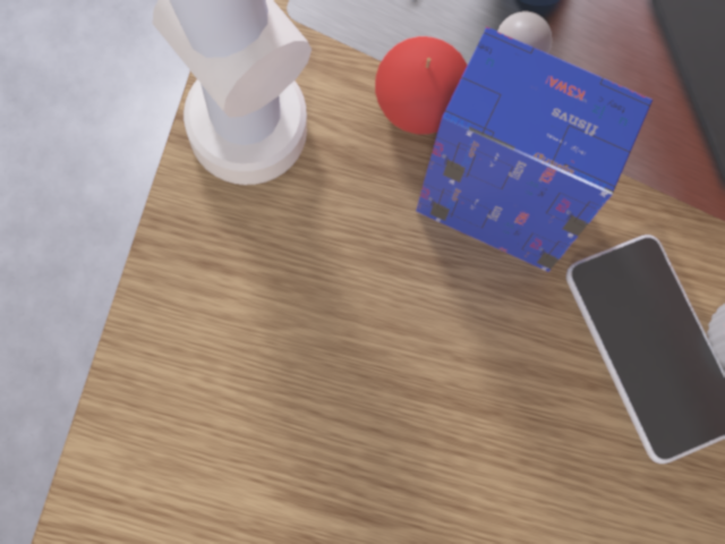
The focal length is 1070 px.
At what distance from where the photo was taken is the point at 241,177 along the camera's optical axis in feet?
2.416

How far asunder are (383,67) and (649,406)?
0.290 metres

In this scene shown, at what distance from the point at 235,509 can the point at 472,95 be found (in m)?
0.309

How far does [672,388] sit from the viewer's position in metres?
0.722

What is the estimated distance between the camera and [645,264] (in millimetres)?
743

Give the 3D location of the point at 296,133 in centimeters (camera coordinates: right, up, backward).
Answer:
(-4.5, 9.4, -72.9)

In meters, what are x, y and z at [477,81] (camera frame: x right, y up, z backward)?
(0.064, 0.106, -0.597)

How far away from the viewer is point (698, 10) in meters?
0.791

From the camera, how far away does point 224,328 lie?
2.391ft

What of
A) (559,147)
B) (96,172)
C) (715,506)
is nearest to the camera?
(559,147)

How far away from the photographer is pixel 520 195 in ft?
2.108

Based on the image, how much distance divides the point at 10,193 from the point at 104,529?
1099 mm

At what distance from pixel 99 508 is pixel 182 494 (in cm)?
5.4

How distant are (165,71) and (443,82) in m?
1.110

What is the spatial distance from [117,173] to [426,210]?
1.053 meters

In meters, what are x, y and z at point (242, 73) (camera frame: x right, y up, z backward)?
(-0.066, 0.109, -0.589)

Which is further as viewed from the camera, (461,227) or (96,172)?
(96,172)

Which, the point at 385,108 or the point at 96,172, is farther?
the point at 96,172

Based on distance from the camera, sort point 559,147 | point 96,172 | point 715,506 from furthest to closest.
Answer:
point 96,172 → point 715,506 → point 559,147

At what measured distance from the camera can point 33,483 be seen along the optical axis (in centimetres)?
157.1

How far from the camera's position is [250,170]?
72.5 cm

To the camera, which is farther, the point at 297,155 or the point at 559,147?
the point at 297,155

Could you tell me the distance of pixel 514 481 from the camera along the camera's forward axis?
71.0 cm
